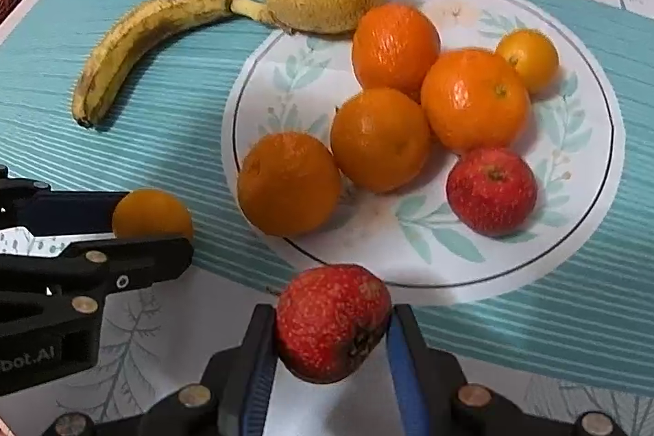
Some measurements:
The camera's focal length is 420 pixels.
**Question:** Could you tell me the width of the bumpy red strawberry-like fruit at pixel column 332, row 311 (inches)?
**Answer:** 1.2 inches, roughly.

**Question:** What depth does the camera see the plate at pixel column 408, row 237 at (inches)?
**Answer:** The plate at pixel column 408, row 237 sits about 6.5 inches away.

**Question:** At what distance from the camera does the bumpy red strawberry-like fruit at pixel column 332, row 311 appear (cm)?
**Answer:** Somewhere near 10.2 centimeters.

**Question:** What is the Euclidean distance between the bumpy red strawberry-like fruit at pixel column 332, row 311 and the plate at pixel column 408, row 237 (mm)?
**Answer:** Close to 70 millimeters.

